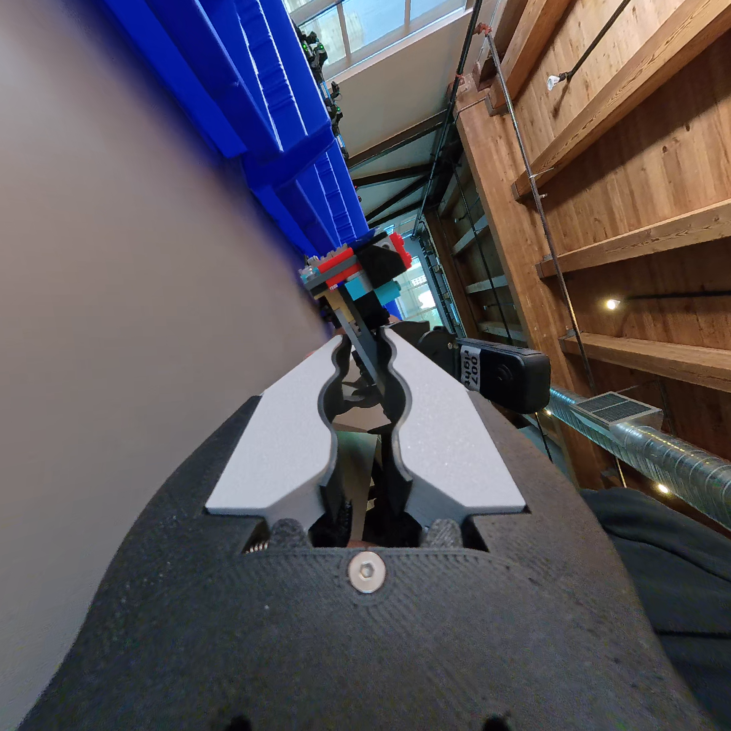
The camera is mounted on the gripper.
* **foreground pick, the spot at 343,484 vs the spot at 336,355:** spot at 336,355
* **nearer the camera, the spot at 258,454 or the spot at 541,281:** spot at 258,454
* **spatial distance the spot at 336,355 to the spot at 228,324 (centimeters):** 10.7
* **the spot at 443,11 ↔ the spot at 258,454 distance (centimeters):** 509.9
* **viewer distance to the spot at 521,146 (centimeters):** 341.6
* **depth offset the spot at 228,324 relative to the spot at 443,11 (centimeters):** -312.4
